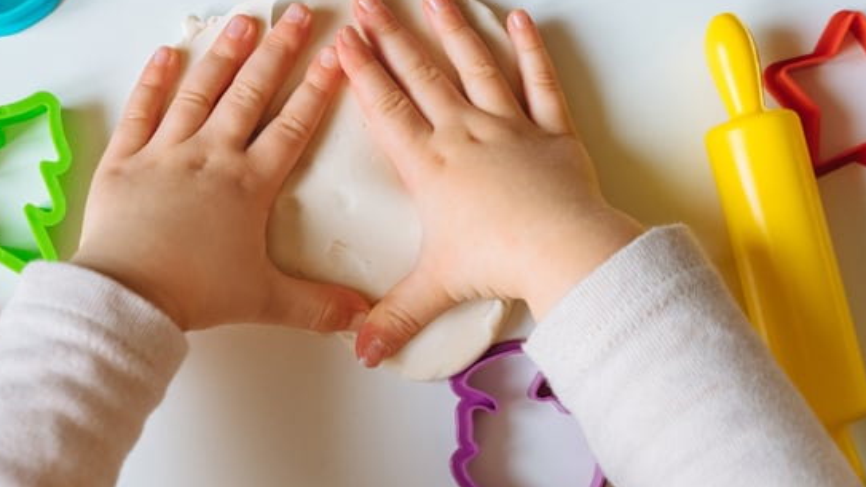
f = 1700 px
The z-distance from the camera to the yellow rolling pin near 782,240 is 57.2 cm.
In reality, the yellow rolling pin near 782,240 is 3.2 cm wide.
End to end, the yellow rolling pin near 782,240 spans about 16.3 cm.
